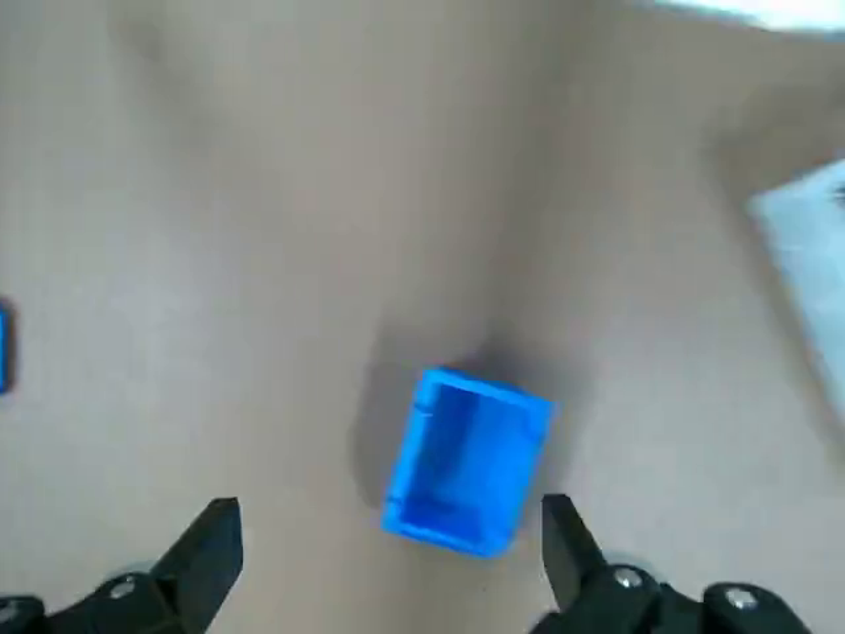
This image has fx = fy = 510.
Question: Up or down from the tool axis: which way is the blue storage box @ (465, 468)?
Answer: Down.

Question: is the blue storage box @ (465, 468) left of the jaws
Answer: No.

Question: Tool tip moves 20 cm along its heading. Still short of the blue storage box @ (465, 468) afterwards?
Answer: Yes.

